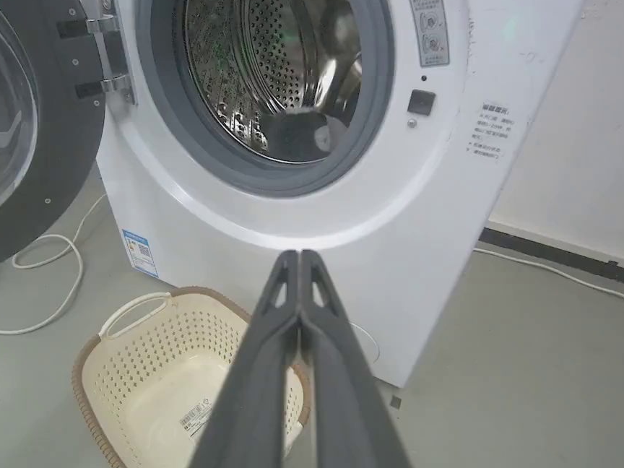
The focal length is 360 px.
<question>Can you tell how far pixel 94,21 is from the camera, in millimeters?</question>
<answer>431 millimeters</answer>
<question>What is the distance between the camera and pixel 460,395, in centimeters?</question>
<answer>63.4 centimeters</answer>
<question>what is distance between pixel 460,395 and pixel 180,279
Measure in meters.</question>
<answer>0.570 meters</answer>
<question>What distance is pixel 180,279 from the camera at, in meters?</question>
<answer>0.703 meters</answer>
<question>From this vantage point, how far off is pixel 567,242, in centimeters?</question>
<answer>89.4 centimeters</answer>
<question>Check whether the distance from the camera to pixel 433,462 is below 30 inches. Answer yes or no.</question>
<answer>yes</answer>
